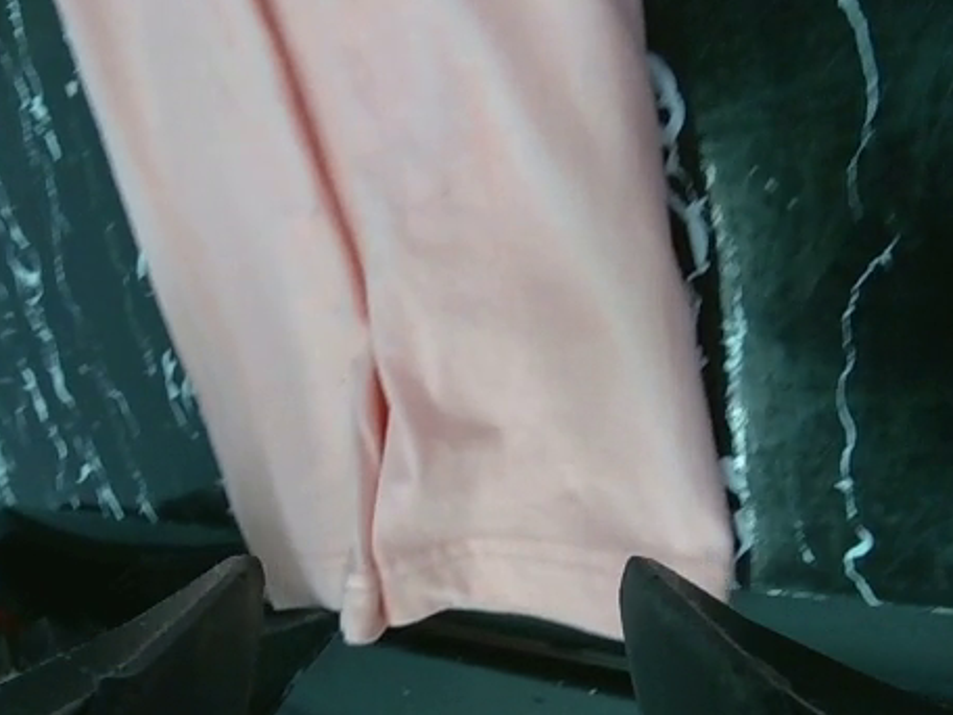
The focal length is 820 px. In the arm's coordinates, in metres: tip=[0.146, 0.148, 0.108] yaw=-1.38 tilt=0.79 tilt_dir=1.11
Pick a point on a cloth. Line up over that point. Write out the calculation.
Cloth: pixel (387, 170)
Spot straight below the gripper: (658, 436)
Gap right in the picture ≈ -0.095 m
Gap up in the picture ≈ 0.061 m
Picture right, in the arm's axes = (cos(yaw), sin(yaw)) = (cos(-1.38), sin(-1.38)) = (0.190, -0.982)
Picture up, in the arm's axes = (-sin(yaw), cos(yaw)) = (0.982, 0.190)
Move = gap right · picture right + gap up · picture up = -0.095 · (0.190, -0.982) + 0.061 · (0.982, 0.190) = (0.042, 0.105) m
Goal = tip + move = (0.146, 0.148) + (0.042, 0.105) = (0.188, 0.253) m
Distance to move = √(0.042² + 0.105²) = 0.113 m
Already lined up (within 0.02 m)? 0.113 ≥ 0.02, so no
